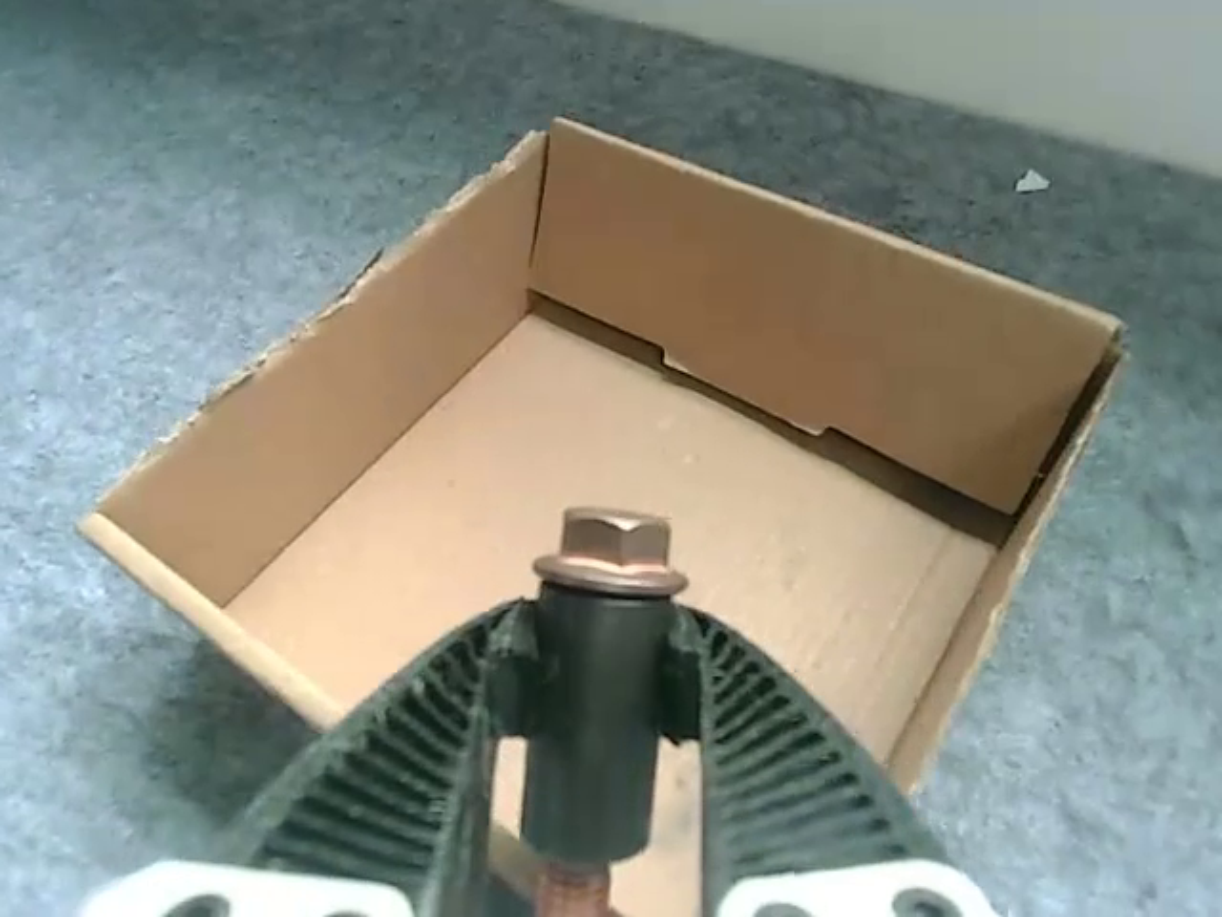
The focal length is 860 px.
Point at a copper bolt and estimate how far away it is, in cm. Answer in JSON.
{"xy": [613, 549], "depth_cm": 11.3}
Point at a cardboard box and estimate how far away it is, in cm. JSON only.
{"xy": [854, 411], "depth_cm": 21.4}
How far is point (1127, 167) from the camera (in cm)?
28.8
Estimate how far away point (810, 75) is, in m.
0.33
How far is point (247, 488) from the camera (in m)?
0.20
